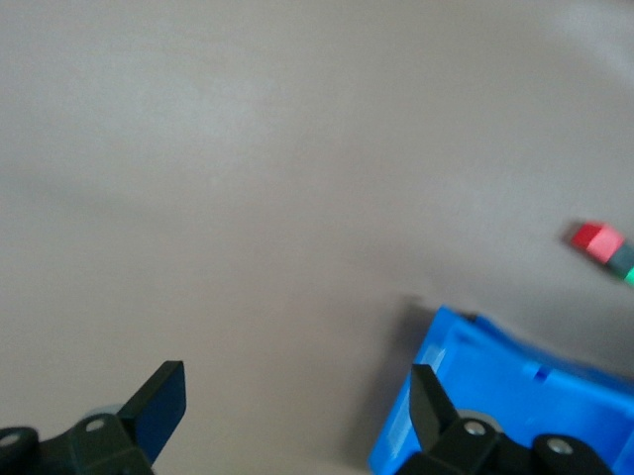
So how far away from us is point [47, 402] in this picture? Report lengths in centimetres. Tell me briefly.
The estimated depth of point [47, 402] from the camera is 52.8 cm.
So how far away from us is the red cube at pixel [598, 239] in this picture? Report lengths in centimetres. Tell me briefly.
The estimated depth of the red cube at pixel [598, 239] from the camera is 47.5 cm.
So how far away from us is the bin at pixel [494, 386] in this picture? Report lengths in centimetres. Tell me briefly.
The estimated depth of the bin at pixel [494, 386] from the camera is 53.3 cm.
